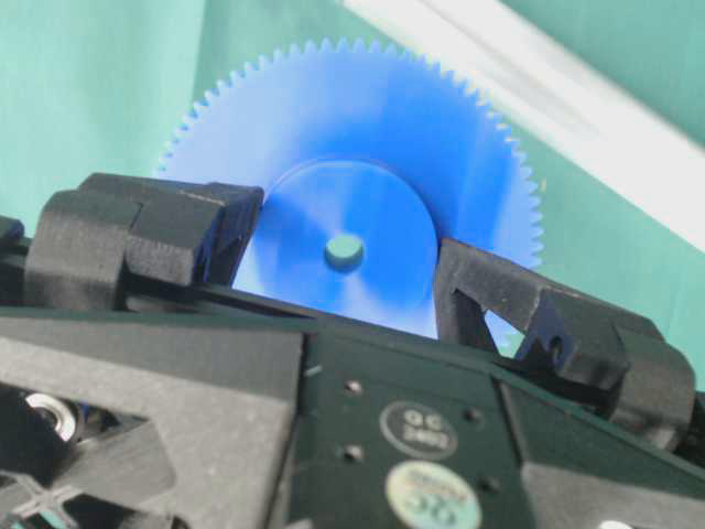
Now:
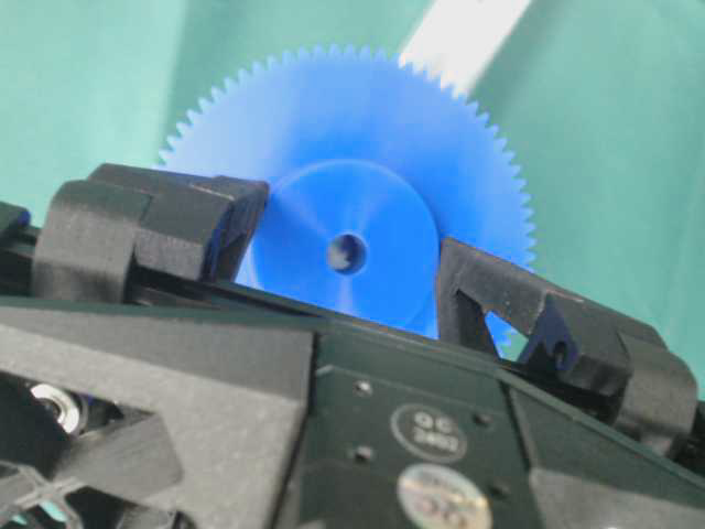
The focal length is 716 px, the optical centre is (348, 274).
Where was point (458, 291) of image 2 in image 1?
moved
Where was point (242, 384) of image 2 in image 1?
moved
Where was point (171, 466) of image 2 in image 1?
moved
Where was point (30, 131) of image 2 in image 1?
out of view
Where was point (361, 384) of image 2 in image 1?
moved
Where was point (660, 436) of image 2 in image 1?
moved
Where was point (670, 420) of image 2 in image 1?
moved
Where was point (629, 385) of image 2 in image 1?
moved
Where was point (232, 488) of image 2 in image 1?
moved
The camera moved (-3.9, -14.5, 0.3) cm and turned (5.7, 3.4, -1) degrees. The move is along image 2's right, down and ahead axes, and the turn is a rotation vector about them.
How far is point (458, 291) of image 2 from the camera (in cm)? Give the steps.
Same point in image 1: it moved, so can't triangulate
Depth ≈ 17.1 cm
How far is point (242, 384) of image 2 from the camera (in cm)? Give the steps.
Same point in image 1: it moved, so can't triangulate
Depth ≈ 8.9 cm
